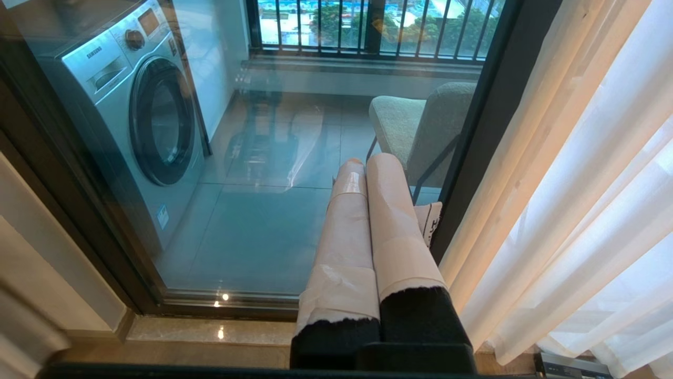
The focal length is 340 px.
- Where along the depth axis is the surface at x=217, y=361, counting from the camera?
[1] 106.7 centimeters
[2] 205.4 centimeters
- 1
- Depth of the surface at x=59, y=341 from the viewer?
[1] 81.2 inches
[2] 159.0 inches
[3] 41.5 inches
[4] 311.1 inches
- 3
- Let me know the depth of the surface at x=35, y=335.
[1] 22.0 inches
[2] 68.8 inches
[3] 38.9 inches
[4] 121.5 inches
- 3
